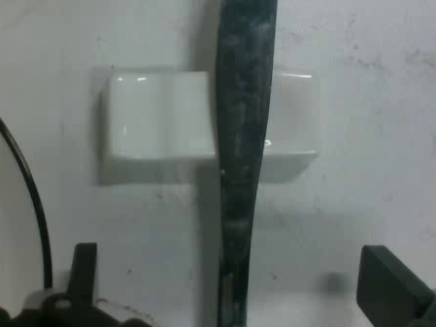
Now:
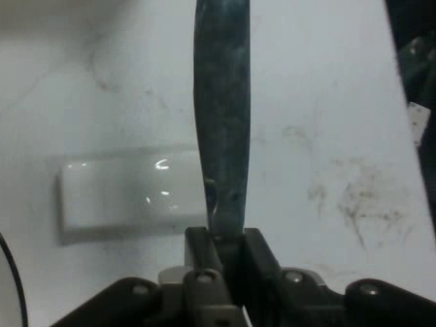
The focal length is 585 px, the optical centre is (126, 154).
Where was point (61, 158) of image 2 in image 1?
[109, 70]
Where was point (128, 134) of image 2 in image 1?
[199, 46]
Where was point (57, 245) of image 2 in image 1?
[96, 183]
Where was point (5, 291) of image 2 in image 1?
[26, 237]
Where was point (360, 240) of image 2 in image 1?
out of view
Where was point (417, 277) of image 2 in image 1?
out of view
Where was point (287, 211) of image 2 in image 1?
[406, 162]
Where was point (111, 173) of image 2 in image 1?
[176, 92]
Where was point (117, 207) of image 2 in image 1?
[181, 137]
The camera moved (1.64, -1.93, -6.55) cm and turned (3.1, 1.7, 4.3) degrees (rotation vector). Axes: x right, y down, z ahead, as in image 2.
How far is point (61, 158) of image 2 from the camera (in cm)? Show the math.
Match in image 1: (109, 70)
Lens distortion: small
Corrected for the turn = (109, 70) rotated by (-3.1, -1.7, -4.3) degrees = (87, 104)
Parallax in y = 104 - 158 = -54 px
Pixels from centre = 104 - 154 = -50 px
Depth = (focal length × move down - pixels from centre × move ahead) / parallax = (585 × (-1.93) - (-50) × (-6.55)) / (-54) = (-1129.05 - 327.5) / (-54) = -1456.55 / (-54) = 27.0 cm
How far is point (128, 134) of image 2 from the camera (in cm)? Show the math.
Match in image 1: (199, 46)
Lens distortion: small
Corrected for the turn = (199, 46) rotated by (-3.1, -1.7, -4.3) degrees = (174, 74)
Parallax in y = 74 - 134 = -60 px
Pixels from centre = 74 - 154 = -80 px
Depth = (focal length × move down - pixels from centre × move ahead) / parallax = (585 × (-1.93) - (-80) × (-6.55)) / (-60) = (-1129.05 - 524) / (-60) = -1653.05 / (-60) = 27.6 cm
